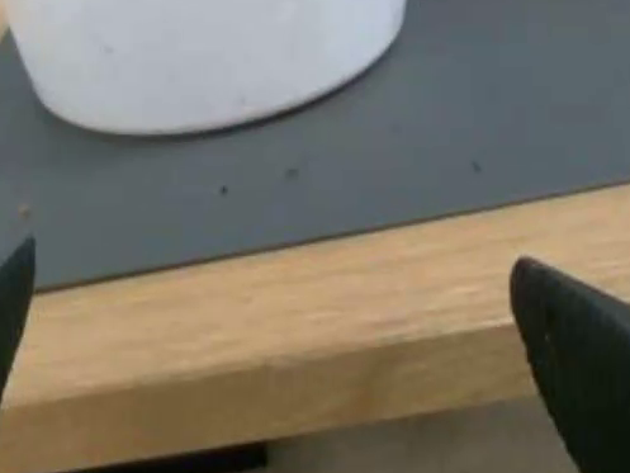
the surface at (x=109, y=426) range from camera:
160 mm.
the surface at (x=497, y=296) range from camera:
174 mm.
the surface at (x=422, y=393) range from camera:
171 mm.
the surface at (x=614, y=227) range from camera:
191 mm.
